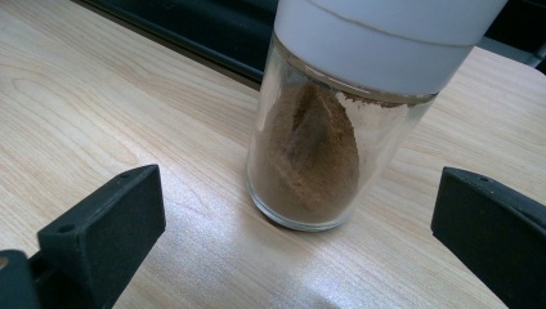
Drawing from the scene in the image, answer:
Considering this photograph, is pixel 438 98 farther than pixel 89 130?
Yes

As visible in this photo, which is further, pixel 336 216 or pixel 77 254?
pixel 336 216

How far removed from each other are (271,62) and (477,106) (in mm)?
270

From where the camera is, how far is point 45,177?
12.9 centimetres

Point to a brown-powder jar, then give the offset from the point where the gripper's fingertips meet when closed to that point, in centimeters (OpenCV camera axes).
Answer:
(322, 140), offset (0.8, -1.3, -1.9)

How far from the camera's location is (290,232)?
134 mm

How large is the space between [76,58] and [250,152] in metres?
0.161

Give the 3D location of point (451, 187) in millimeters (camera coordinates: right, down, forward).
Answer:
(53, 9, 82)

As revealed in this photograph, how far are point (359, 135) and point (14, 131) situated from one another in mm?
169

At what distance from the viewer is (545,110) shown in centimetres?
29.9

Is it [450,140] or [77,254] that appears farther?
[450,140]

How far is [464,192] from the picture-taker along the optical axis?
0.255 feet

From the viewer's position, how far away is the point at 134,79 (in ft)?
0.634

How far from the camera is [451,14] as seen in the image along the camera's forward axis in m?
0.060

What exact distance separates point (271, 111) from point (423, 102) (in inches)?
1.89

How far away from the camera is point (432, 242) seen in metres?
0.147

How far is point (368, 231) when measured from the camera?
0.473ft

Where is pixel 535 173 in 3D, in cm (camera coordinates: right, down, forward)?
(20.0, 1.4, 21.1)
